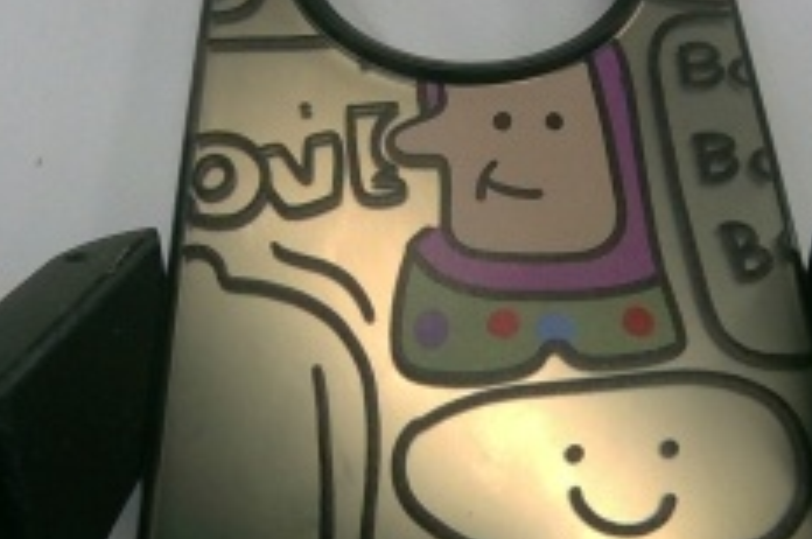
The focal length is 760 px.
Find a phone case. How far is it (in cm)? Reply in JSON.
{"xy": [498, 498], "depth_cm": 7.6}
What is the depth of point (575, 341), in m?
0.08
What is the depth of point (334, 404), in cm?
7.9
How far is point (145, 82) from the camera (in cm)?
11.8
